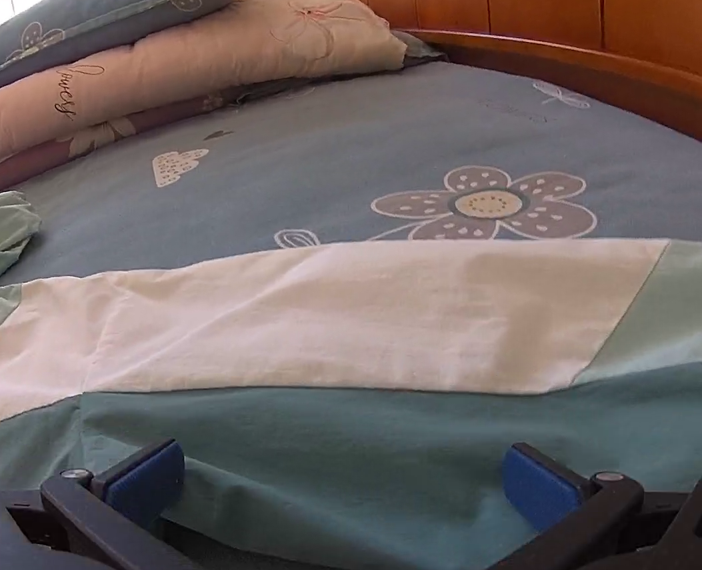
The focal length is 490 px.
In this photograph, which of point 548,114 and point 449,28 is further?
point 449,28

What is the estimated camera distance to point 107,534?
0.065 m

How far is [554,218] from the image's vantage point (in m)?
0.314

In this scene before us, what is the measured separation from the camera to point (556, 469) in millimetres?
103

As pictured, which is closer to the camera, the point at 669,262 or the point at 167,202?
the point at 669,262

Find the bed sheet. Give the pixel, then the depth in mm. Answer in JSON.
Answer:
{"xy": [363, 152], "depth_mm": 476}

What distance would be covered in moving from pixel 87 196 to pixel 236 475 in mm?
499

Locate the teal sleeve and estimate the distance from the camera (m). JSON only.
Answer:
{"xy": [363, 439], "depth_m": 0.155}

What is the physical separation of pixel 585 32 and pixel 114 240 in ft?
2.020

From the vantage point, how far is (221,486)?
14.0 cm

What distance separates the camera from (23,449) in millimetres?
182

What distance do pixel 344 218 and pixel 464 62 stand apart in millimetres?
629

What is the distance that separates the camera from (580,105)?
1.767ft

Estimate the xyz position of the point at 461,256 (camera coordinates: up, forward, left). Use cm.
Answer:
(1.5, 24.2, -5.4)

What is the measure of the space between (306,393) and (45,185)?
2.184 feet

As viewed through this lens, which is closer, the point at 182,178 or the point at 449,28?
the point at 182,178

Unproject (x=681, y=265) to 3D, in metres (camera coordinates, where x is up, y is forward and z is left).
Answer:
(0.014, 0.211, -0.166)

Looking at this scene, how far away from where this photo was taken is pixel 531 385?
0.594 ft

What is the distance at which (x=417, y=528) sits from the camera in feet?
0.433
